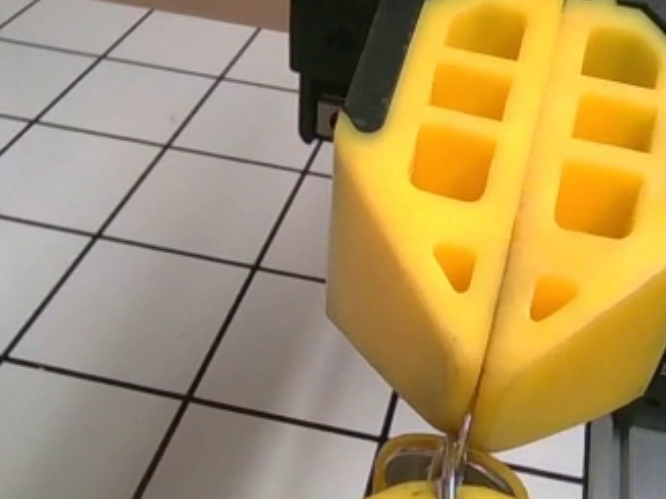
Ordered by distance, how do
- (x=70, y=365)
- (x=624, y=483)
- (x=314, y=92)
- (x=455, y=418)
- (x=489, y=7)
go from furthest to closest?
(x=70, y=365) > (x=624, y=483) > (x=314, y=92) > (x=489, y=7) > (x=455, y=418)

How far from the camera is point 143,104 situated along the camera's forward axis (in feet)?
2.02

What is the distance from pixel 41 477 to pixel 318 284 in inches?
6.92

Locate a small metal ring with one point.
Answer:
(428,453)

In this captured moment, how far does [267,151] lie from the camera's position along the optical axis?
22.65 inches

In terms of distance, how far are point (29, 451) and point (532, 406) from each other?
346 mm

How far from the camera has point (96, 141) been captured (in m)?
0.58

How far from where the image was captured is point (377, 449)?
0.39m

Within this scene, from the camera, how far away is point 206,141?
582mm

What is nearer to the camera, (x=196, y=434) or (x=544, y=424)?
(x=544, y=424)

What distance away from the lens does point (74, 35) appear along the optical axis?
0.69m

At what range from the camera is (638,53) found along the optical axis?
111 mm

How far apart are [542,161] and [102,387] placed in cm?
35.6

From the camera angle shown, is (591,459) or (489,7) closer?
(489,7)

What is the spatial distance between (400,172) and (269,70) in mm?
578

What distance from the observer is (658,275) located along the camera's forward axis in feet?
0.30

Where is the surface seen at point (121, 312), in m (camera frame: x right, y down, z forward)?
(-0.114, 0.034, 0.458)

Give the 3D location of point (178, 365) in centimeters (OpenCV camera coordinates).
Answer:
(-7.9, 6.0, 42.9)
